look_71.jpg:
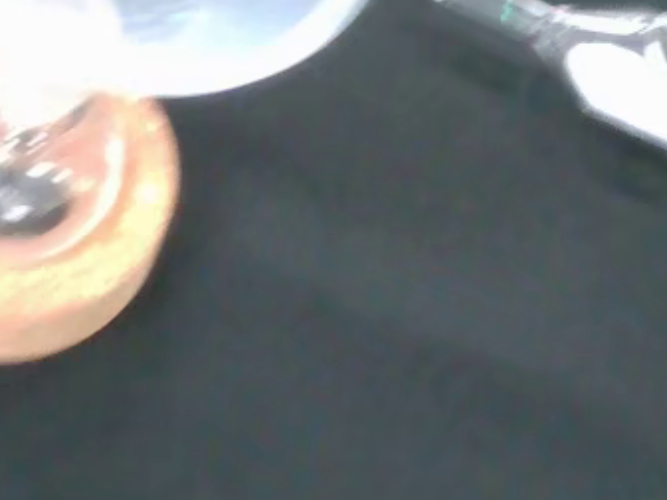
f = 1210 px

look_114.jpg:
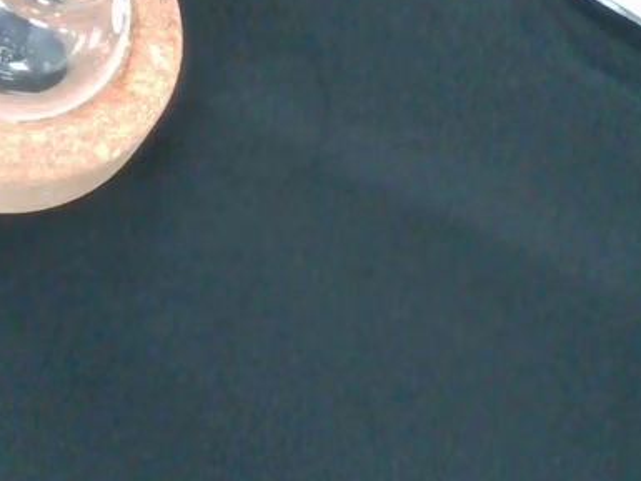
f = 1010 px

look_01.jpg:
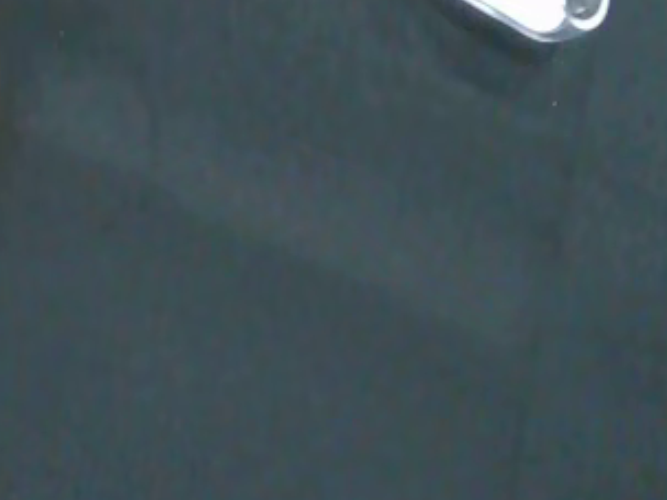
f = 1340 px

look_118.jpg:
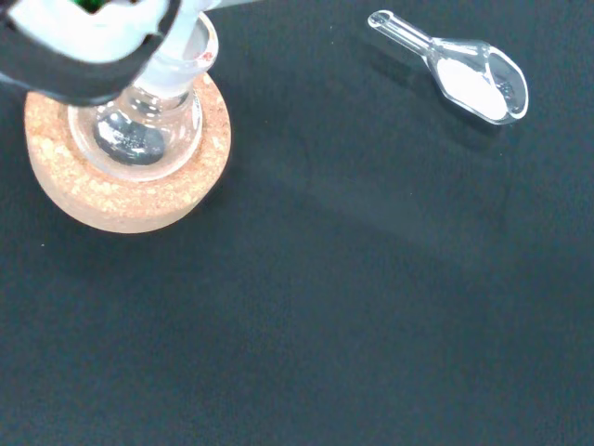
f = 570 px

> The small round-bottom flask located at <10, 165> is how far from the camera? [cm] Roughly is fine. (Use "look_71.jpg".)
The camera is 27 centimetres from the small round-bottom flask located at <10, 165>.
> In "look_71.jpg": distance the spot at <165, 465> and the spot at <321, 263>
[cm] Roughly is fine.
It comes to 7 centimetres.
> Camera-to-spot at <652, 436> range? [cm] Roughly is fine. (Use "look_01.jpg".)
Roughly 38 centimetres.
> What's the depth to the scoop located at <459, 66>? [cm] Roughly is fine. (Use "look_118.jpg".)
The scoop located at <459, 66> sits about 32 centimetres away.
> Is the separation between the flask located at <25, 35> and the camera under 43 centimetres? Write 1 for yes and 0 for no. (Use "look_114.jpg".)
1
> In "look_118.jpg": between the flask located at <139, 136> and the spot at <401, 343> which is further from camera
The more distant is the spot at <401, 343>.
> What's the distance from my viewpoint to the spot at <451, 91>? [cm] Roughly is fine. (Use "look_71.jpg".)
I'd say 37 centimetres.
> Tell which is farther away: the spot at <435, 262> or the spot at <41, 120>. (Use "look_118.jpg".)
Looks like the spot at <435, 262>.
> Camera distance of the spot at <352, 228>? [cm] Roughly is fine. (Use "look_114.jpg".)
The depth is 28 centimetres.
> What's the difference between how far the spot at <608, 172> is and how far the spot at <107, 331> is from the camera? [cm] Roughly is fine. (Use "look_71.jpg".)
Just about 6 centimetres.
